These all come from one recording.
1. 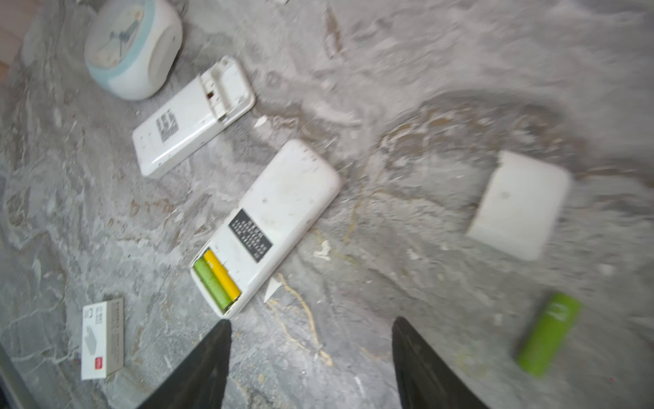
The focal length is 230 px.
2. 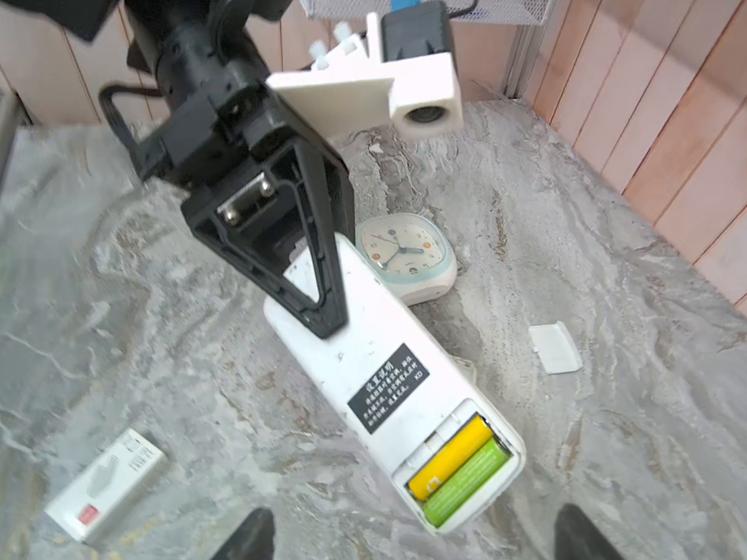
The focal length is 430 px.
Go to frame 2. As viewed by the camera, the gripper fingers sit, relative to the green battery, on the left.
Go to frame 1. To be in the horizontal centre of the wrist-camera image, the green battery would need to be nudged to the left.
